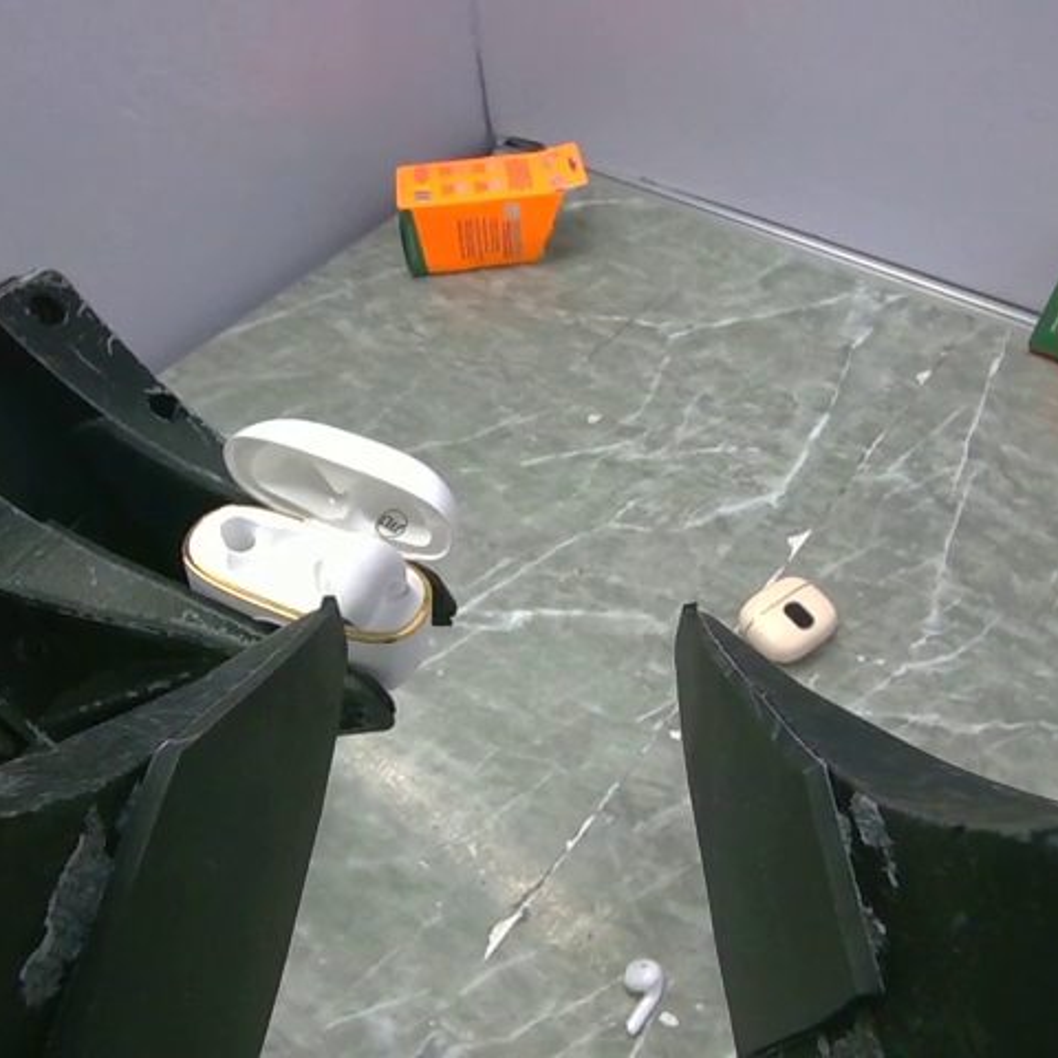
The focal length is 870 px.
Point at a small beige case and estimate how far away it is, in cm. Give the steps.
Location: (792, 618)
Endpoints: (761, 593), (817, 649)
Apparent size = √((817 − 761)² + (649 − 593)²) = 79 px
Real size ≈ 4.5 cm
Depth = focal length × real size / apparent size = 870 × 4.5 / 79 = 49.6 cm
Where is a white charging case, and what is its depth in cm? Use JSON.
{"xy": [355, 512], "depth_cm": 18.6}
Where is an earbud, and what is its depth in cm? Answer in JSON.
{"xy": [644, 979], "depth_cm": 40.5}
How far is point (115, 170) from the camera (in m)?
0.646
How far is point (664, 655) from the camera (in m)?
0.517
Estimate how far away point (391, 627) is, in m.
0.174
